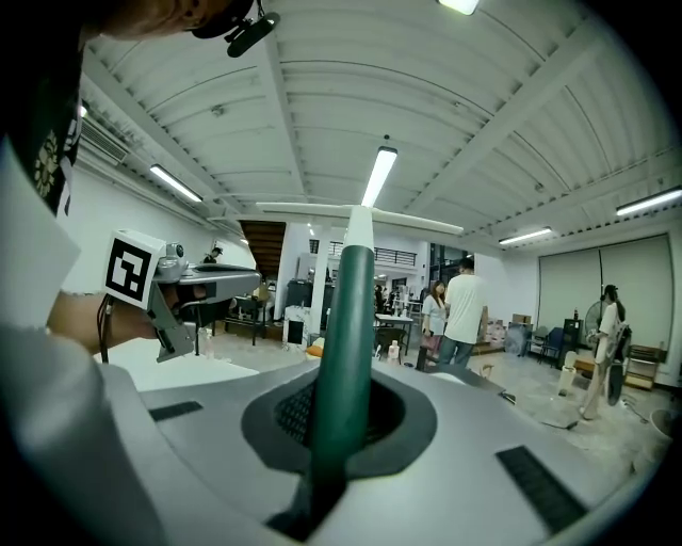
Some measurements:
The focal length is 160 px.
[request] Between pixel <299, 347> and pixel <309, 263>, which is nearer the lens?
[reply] pixel <299, 347>
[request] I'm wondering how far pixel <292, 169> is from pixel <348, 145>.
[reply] 77 cm
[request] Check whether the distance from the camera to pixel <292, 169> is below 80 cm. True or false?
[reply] false
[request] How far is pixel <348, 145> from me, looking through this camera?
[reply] 157 cm
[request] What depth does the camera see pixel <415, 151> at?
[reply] 150 cm
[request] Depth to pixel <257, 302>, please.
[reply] 293 cm
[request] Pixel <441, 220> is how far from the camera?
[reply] 303 cm
